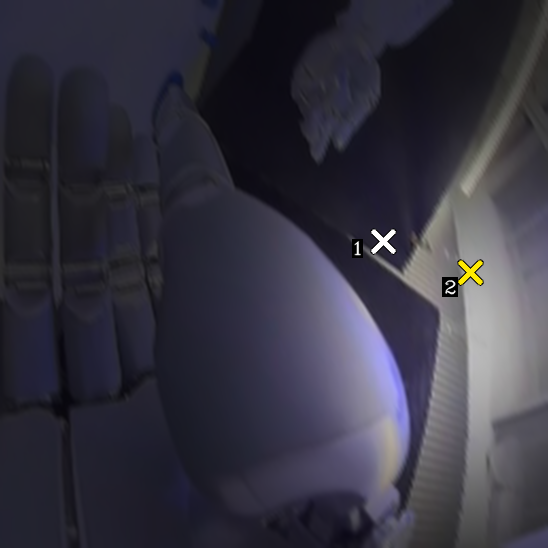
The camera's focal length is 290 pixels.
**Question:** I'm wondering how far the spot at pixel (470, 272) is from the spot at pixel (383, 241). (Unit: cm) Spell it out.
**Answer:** one hundred five centimetres

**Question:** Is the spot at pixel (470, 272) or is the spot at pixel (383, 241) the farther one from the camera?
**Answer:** the spot at pixel (470, 272)

